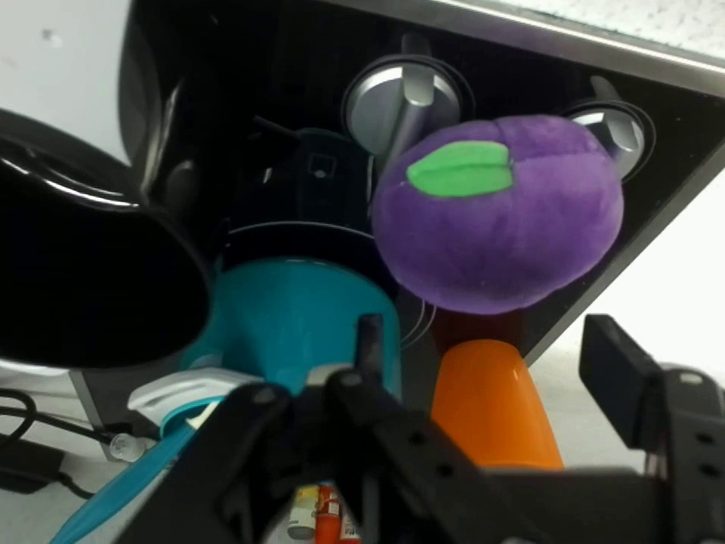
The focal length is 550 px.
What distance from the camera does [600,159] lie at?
164 mm

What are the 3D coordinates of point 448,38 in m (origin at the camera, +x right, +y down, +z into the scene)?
(0.029, -0.078, 0.185)

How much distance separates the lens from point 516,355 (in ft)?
1.091

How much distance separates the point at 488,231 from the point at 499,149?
0.97 inches

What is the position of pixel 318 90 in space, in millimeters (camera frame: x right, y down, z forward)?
(-16, -66, 203)

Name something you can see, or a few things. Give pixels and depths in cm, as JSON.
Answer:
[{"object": "knobs", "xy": [375, 109], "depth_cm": 19.7}]

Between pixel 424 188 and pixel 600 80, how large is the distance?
8.3cm

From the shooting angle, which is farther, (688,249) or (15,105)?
(688,249)

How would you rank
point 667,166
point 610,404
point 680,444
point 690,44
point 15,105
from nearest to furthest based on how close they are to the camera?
1. point 680,444
2. point 15,105
3. point 610,404
4. point 690,44
5. point 667,166

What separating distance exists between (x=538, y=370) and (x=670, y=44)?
0.235 metres

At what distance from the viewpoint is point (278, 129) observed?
0.217 m

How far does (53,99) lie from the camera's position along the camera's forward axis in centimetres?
11.7

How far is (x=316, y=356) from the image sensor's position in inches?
9.04

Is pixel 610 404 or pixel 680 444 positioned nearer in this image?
pixel 680 444

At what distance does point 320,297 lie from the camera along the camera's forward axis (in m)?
0.252

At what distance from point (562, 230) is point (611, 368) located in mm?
42

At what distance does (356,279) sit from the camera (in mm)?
269

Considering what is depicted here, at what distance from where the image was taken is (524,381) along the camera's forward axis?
0.317m
